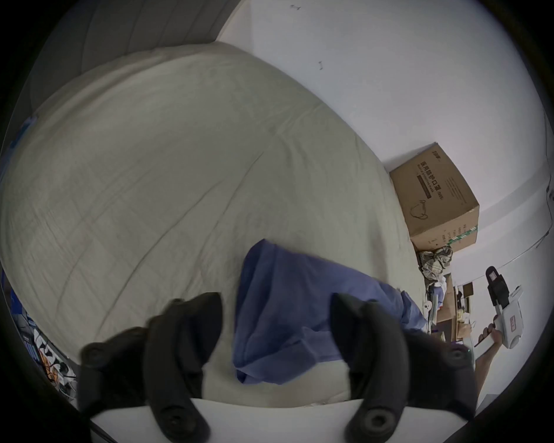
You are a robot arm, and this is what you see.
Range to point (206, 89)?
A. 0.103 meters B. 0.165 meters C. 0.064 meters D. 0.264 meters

D. 0.264 meters

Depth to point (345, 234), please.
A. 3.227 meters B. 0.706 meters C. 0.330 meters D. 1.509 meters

C. 0.330 meters

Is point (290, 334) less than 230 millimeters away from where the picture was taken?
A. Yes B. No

A. Yes

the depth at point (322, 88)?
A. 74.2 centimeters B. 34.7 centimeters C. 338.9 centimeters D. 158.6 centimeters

A. 74.2 centimeters

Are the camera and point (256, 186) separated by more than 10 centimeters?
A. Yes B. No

A. Yes

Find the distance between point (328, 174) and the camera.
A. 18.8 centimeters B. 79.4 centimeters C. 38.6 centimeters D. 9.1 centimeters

C. 38.6 centimeters

